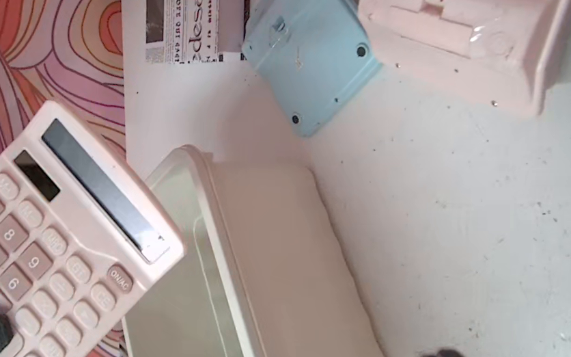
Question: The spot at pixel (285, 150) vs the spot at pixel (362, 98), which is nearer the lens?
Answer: the spot at pixel (362, 98)

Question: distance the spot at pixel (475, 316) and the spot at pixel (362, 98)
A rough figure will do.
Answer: 7 in

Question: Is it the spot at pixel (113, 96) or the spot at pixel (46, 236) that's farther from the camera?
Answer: the spot at pixel (113, 96)

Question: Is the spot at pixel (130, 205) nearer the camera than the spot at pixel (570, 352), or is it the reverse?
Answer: the spot at pixel (130, 205)

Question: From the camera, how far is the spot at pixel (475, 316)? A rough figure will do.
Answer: 14 in

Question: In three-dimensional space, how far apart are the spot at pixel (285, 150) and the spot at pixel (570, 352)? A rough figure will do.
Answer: 10 in

